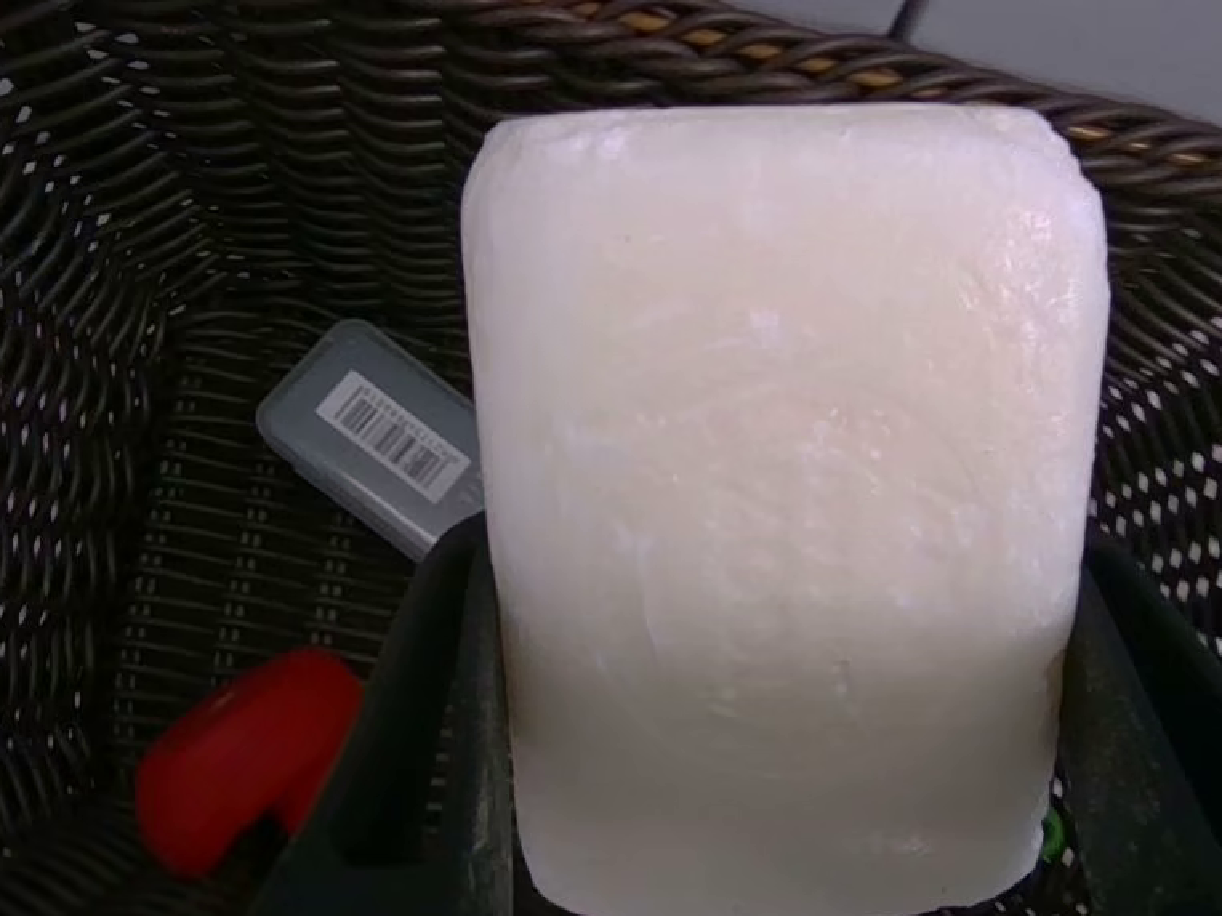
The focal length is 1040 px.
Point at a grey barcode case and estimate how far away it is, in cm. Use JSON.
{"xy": [378, 436], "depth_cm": 24.7}
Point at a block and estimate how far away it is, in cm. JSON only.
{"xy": [779, 481], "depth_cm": 9.5}
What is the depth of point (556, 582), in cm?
9.8
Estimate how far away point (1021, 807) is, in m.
0.10
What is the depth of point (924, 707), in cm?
10.0
